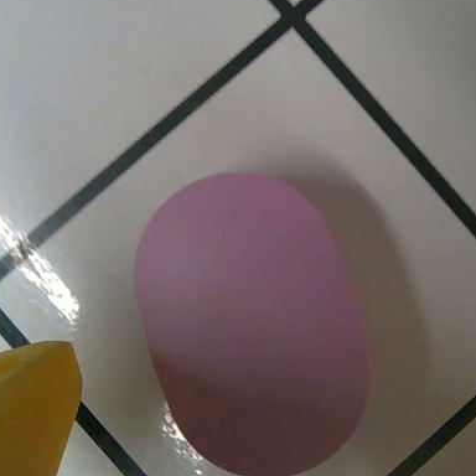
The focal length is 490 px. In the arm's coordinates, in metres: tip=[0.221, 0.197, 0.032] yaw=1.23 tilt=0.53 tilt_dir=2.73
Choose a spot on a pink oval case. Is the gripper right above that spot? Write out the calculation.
Pink oval case: at (249, 291)
Where the gripper would land: (296, 363)
Error right in the picture ≈ -0.009 m
Error up in the picture ≈ 0.014 m
Picture right, in the arm's axes = (cos(yaw), sin(yaw)) = (cos(1.23), sin(1.23)) = (0.334, 0.942)
Picture up, in the arm's axes = (-sin(yaw), cos(yaw)) = (-0.942, 0.334)
Move = error right * picture right + error up * picture up = -0.009 * (0.334, 0.942) + 0.014 * (-0.942, 0.334) = (-0.016, -0.004) m
New position = tip + move = (0.221, 0.197) + (-0.016, -0.004) = (0.205, 0.193) m
Length of the move = sqrt((-0.016)^2 + (-0.004)^2) = 0.016 m
Lined up (within 0.02 m)? 0.016 < 0.02, so yes
